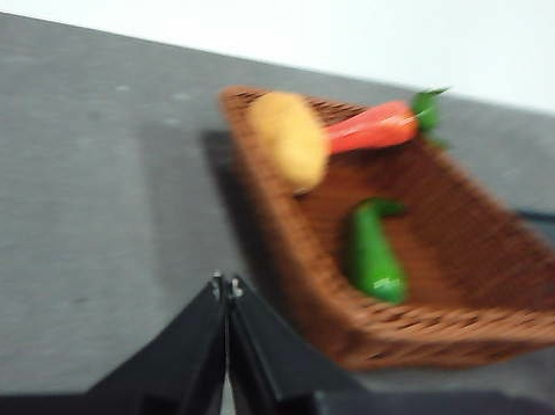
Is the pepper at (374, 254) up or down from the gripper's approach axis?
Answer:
Move the gripper down.
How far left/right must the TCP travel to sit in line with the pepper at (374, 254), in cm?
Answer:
Probably 9.3 centimetres to the right.
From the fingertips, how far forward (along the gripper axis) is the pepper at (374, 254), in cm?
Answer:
18.2 centimetres more.
